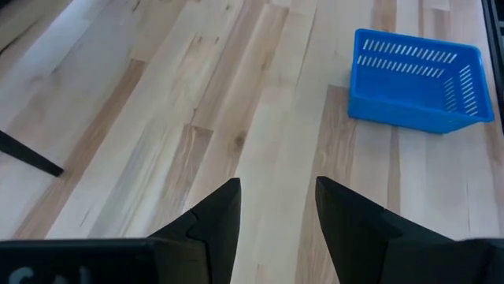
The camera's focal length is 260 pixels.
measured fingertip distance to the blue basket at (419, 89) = 35.3 centimetres
